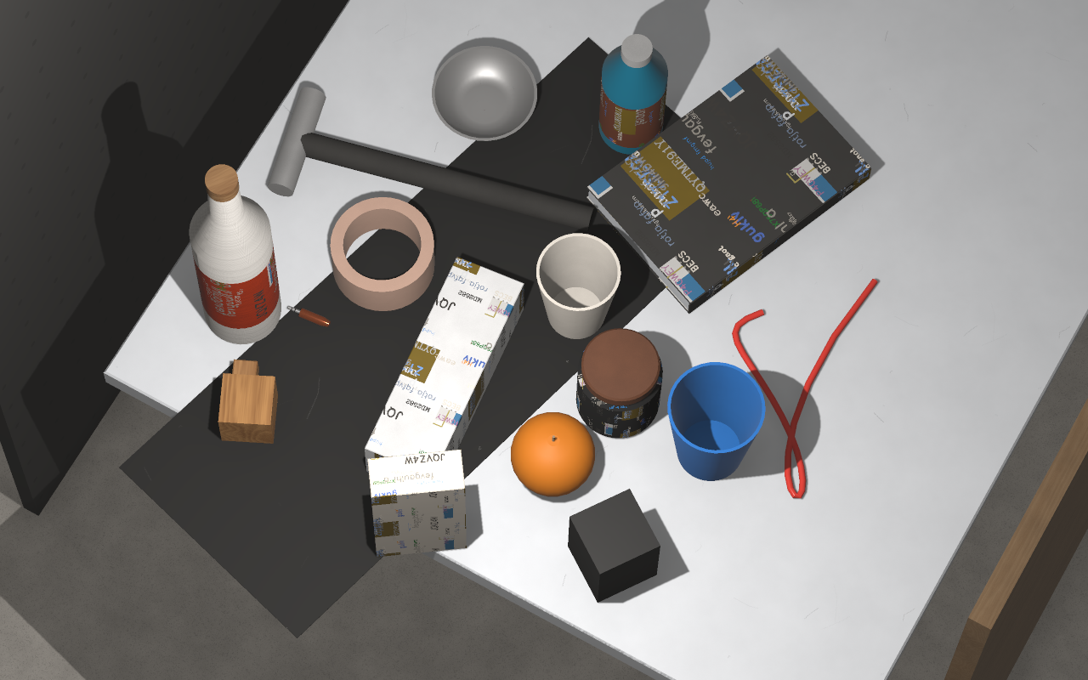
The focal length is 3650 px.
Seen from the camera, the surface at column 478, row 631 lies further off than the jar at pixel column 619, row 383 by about 0.64 meters.
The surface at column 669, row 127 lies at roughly 3.63 meters from the camera.
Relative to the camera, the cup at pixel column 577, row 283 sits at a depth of 3.58 meters.
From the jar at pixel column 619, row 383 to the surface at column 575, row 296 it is 0.16 meters.
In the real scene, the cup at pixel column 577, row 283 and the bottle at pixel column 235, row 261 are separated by 0.37 meters, point to point.
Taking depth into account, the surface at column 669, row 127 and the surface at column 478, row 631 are 0.73 meters apart.
